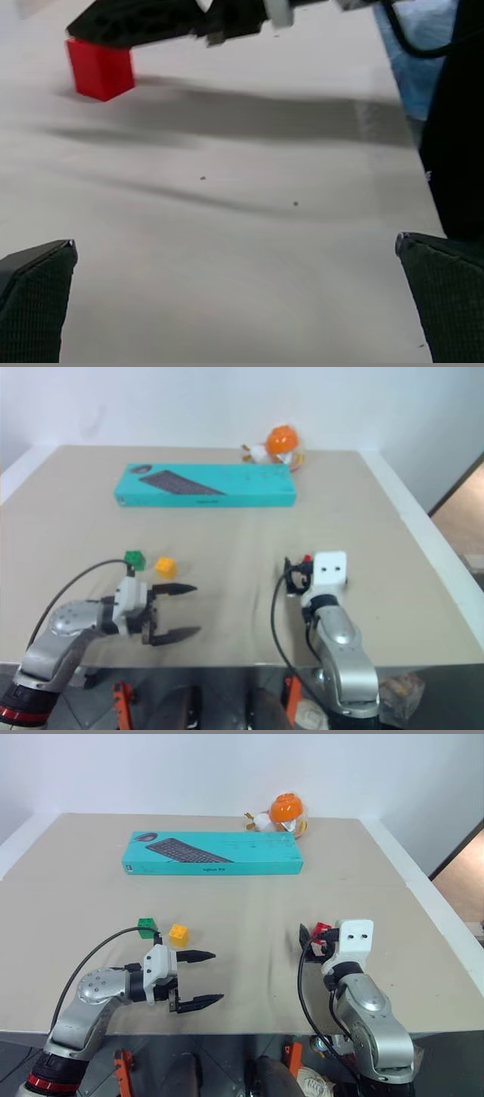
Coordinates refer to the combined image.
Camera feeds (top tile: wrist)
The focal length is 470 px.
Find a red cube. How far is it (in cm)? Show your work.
Position in the image: (101, 69)
Endpoints: (72, 72), (132, 63)
Span in pixels = sqrt((132 - 72)**2 + (72 - 63)**2) = 61 px
Actual span ~ 4.0 cm
Distance = focal length * actual span / span in pixels = 470 * 4.0 / 61 = 30.8 cm
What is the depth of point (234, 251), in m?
0.18
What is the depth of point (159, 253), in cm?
18.5
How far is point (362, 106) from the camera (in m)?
0.29
